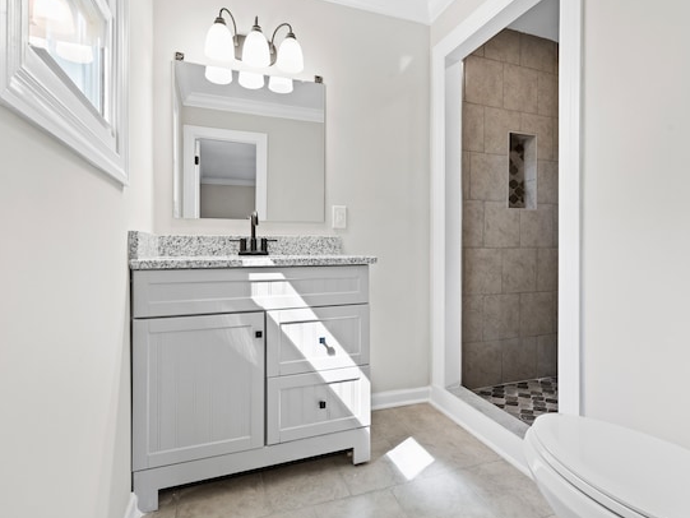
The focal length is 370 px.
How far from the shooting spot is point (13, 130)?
20.0 inches

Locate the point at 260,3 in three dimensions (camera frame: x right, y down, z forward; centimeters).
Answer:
(-44, -134, 193)

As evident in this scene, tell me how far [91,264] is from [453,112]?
2.03 metres

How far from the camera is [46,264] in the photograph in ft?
2.01

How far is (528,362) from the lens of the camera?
261cm

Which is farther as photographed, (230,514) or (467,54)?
(467,54)

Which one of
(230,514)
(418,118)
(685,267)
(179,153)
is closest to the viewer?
(685,267)

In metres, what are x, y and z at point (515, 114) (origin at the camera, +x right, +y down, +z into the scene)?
(1.15, -0.98, 2.55)

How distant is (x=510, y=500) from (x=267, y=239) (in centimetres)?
150

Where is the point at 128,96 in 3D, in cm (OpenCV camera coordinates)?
(-72, -54, 121)

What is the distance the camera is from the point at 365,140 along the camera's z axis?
7.01ft

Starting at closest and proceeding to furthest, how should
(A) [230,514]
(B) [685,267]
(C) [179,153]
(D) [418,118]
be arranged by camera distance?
(B) [685,267] → (A) [230,514] → (C) [179,153] → (D) [418,118]

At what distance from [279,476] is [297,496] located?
15 centimetres

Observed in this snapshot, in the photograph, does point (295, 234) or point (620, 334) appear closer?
point (620, 334)

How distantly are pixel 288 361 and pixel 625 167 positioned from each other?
52.9 inches

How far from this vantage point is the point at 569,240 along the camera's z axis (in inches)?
55.7

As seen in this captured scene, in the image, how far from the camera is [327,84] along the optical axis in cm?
206

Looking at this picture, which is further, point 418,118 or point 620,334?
point 418,118

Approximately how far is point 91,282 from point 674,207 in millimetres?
1565

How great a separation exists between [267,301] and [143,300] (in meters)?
0.43

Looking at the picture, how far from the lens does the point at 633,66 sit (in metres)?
1.20

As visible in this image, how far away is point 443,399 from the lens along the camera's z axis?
2.16 m

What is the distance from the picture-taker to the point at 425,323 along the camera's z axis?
2300 mm
